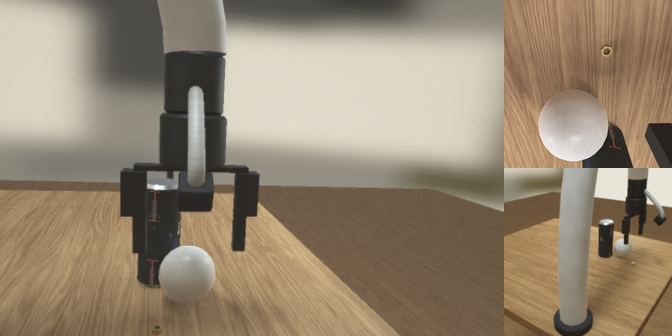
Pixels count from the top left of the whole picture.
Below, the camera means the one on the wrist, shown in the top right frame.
> depth check: pixel [517, 62] vs the ball near [573, 125], which is farther
Pixel [517, 62]
> Give the depth of pixel [638, 8] relative to the camera. Round it.
About 14 centimetres
> Determine whether the nut near [608, 52] is positioned at a distance of less than 8.1 centimetres from the camera. Yes or no?
No
> How far into the scene is pixel [573, 120], counting from the camera? Round it.
About 13 centimetres
> What's the depth of pixel [527, 19] in this frame? Round it.
About 14 centimetres
> Estimate depth: pixel [600, 159]. Round it.
About 16 centimetres
> Give me the direct distance from the nut near [608, 52] to the ball near [573, 125]. Round it.
About 7 centimetres
